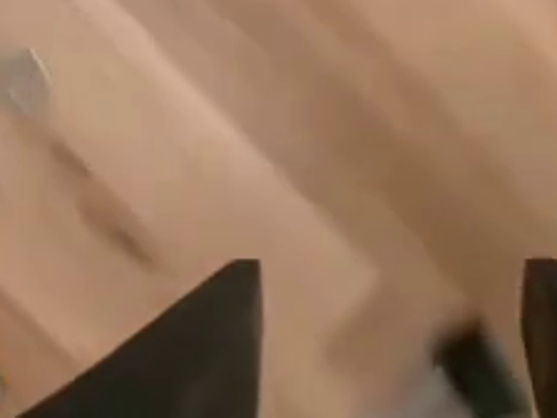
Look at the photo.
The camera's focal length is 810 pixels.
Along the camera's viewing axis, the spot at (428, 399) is ten inches out.
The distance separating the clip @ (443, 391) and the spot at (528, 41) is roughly five inches.
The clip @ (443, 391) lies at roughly ten inches from the camera.
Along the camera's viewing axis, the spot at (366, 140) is ten inches out.
